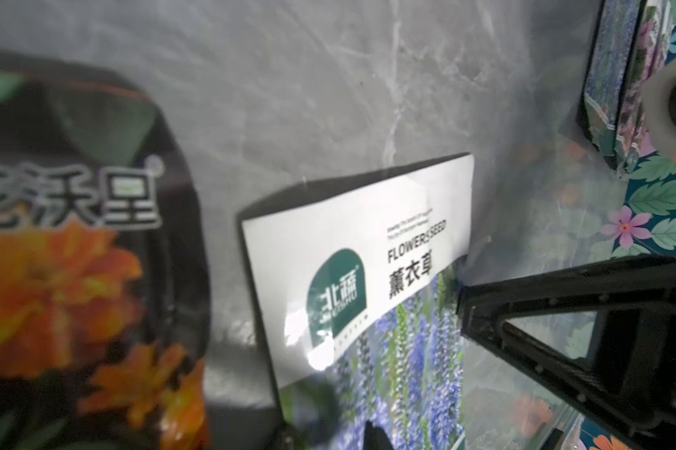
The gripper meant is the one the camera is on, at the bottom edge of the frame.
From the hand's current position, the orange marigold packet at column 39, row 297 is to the left.
